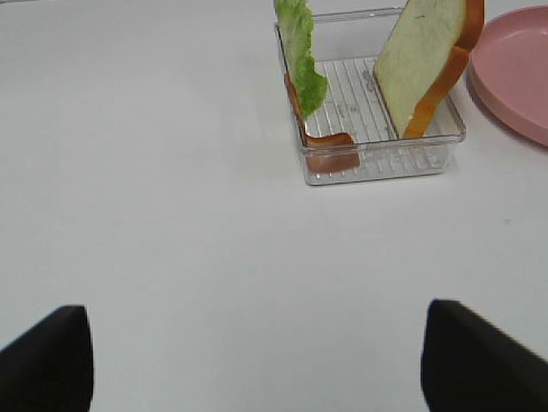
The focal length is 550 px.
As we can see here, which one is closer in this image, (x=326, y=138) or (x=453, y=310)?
(x=453, y=310)

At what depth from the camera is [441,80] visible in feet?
1.48

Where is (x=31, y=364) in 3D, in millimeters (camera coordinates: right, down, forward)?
(-40, 26, 90)

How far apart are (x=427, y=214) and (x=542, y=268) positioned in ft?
0.30

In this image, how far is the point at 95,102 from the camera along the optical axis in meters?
0.55

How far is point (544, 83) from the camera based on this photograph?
54.9 cm

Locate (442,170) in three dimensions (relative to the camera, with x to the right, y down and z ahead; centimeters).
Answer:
(14.4, -3.0, 47.8)

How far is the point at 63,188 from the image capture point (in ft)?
1.55

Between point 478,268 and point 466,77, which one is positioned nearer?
point 478,268

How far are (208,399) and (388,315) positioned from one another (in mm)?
137

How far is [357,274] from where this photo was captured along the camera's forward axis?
0.42 m

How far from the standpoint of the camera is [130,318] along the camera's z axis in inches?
15.51

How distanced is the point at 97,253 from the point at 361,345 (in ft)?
0.69

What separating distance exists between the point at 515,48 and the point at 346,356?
38.8 cm

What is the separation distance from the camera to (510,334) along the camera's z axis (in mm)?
388

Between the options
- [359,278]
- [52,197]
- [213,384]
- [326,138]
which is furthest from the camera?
[326,138]

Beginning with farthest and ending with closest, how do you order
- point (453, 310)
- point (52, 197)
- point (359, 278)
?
1. point (52, 197)
2. point (359, 278)
3. point (453, 310)

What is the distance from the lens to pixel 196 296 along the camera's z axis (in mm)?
405

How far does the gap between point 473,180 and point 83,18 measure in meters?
0.47

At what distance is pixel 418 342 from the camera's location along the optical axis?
0.38m

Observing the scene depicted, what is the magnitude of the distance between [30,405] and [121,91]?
501 mm

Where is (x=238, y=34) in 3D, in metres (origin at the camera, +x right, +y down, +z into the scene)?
(-0.040, -0.193, 0.616)

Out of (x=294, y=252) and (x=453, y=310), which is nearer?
(x=453, y=310)
